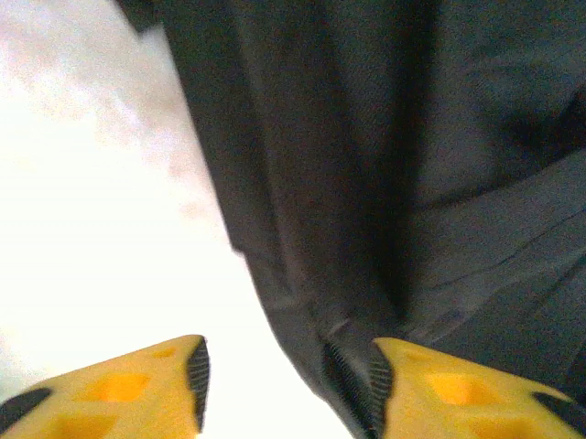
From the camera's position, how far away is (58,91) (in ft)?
0.586

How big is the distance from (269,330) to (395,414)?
0.175 metres

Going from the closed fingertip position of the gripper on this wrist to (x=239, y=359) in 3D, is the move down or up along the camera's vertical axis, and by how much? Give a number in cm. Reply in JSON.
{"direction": "down", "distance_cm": 5.8}

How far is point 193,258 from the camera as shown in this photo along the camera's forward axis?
8.59 inches

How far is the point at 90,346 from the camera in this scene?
207 millimetres

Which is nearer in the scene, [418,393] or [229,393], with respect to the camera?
[418,393]

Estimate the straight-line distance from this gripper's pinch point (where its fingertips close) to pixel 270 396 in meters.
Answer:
0.186

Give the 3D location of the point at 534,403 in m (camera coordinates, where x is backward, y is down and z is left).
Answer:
(-0.061, 0.031, -0.042)

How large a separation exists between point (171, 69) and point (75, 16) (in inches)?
1.94

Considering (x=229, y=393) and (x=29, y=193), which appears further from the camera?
(x=229, y=393)

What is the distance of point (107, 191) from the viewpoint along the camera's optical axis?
195 mm

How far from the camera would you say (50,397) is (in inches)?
2.44

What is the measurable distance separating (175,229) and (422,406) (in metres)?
0.176

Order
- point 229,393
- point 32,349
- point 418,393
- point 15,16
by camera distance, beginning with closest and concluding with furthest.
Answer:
point 418,393, point 15,16, point 32,349, point 229,393

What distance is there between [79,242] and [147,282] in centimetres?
4.3

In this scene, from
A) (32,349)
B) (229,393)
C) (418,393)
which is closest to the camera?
(418,393)

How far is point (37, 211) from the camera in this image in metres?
0.186

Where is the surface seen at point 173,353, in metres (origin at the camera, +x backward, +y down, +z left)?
(-0.079, 0.029, 0.025)

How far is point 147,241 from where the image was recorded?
0.207 metres

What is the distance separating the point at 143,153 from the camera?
0.198 meters

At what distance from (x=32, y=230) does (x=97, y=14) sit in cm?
11.6

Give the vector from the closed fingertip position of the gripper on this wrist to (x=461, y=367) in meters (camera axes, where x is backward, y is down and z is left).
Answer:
(0.021, -0.005, -0.035)

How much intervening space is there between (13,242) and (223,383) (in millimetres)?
151

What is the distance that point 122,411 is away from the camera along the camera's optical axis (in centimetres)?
5.9

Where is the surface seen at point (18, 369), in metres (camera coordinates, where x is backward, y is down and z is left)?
(-0.197, 0.082, 0.148)

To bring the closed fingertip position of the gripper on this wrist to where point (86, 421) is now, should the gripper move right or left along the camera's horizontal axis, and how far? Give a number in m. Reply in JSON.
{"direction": "left", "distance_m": 0.034}

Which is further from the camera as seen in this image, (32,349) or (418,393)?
(32,349)
